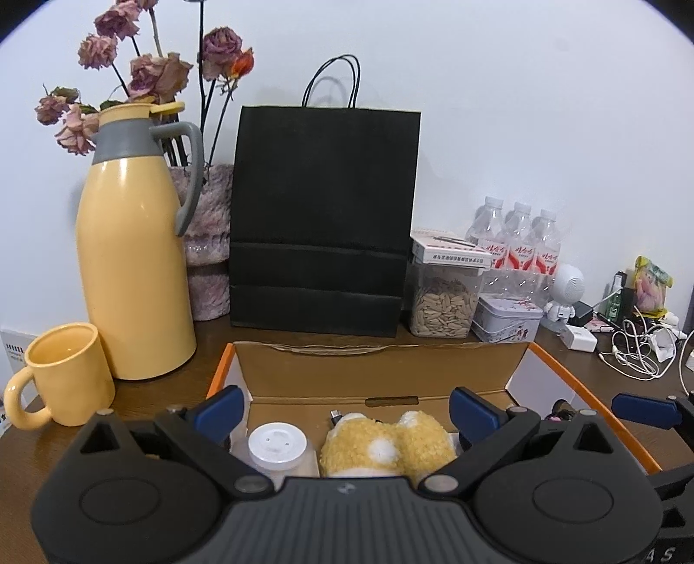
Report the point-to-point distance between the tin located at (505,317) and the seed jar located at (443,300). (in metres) 0.105 m
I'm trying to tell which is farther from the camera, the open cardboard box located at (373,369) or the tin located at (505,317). the tin
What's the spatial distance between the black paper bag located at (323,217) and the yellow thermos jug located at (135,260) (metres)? 0.248 m
